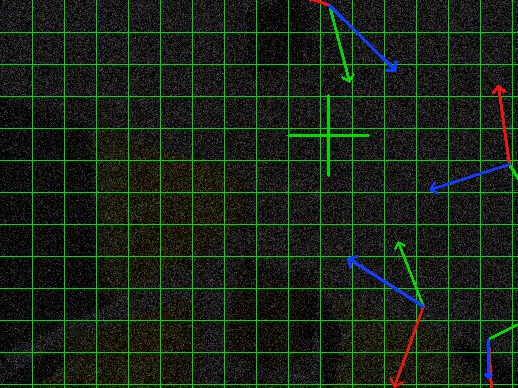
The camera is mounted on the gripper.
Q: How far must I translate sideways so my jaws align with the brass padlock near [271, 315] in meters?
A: 0.003 metres to the right
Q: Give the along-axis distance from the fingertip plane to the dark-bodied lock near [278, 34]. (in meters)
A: about 0.102 metres
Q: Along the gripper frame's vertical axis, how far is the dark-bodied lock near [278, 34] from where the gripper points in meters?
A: 0.075 metres up
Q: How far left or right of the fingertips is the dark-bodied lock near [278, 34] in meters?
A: 0.009 metres to the right
